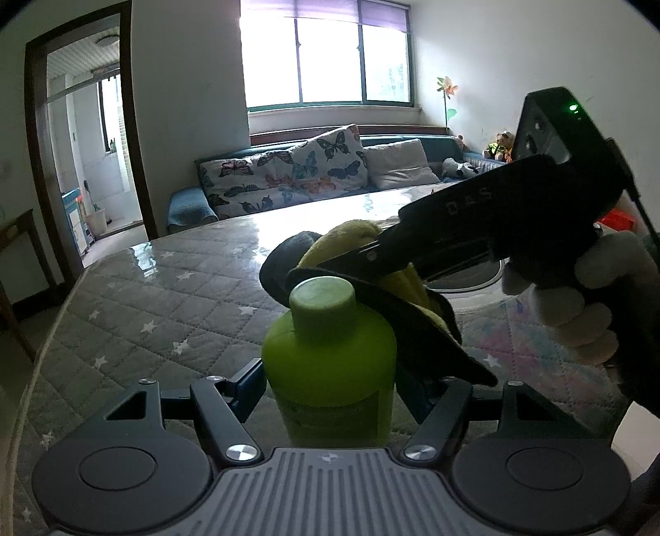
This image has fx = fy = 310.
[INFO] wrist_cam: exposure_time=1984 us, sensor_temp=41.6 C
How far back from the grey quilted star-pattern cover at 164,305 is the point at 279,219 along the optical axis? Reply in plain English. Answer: Around 9.3 inches, I think.
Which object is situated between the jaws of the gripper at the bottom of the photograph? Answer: A lime-green bottle
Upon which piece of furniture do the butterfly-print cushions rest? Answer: The blue sofa
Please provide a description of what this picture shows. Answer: The picture shows a black gripper around a lime-green bottle in front of a table with a grey quilted star-pattern cover, with a gloved hand holding a black device at the right and a cushioned blue sofa beneath a window in the background.
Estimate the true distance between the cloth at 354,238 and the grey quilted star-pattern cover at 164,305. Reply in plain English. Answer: Approximately 11.2 inches.
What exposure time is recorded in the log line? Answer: 1984 us
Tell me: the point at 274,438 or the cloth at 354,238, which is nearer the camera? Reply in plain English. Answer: It looks like the cloth at 354,238 is nearer.
